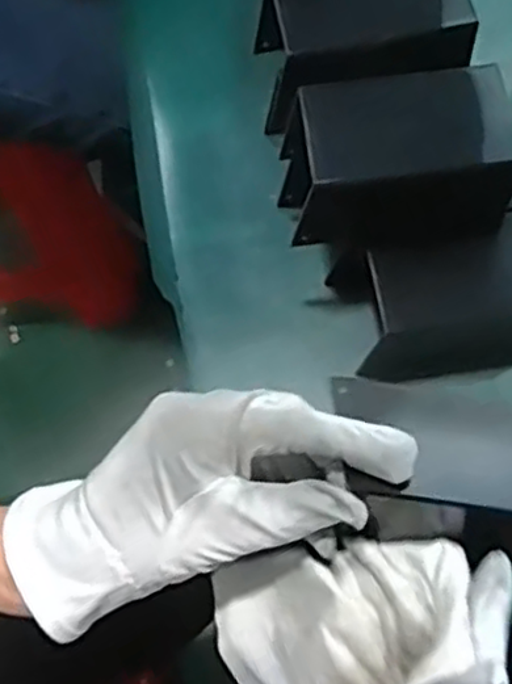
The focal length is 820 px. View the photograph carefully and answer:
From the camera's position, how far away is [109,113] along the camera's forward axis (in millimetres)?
681

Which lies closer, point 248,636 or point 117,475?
point 117,475

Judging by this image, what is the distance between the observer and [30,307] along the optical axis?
4.116 feet

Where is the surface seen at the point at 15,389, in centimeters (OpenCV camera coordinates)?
(-35.4, 6.6, 123.3)

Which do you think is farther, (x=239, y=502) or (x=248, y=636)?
(x=248, y=636)

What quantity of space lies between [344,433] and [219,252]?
0.551ft

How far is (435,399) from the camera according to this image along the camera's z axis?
0.373m

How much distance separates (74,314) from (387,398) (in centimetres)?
92.1

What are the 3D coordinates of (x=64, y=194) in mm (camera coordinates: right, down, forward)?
(-259, -202, 1112)

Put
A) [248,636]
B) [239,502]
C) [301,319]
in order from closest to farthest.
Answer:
[239,502]
[248,636]
[301,319]

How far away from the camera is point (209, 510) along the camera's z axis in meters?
0.339

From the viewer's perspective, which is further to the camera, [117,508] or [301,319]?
[301,319]

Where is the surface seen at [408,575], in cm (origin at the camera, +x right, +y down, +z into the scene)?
(6.6, 9.9, 36.1)

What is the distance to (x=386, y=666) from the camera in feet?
1.158

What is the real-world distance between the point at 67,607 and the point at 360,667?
12.3cm

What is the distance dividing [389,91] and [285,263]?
12.7 centimetres

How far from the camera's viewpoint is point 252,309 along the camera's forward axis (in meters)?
0.456

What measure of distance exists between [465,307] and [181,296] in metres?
0.160

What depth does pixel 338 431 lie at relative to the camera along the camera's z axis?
0.337 metres

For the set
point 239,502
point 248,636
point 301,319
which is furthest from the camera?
point 301,319

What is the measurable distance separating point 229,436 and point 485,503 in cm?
10.9

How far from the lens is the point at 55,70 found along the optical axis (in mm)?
680

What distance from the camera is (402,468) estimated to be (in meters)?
0.340
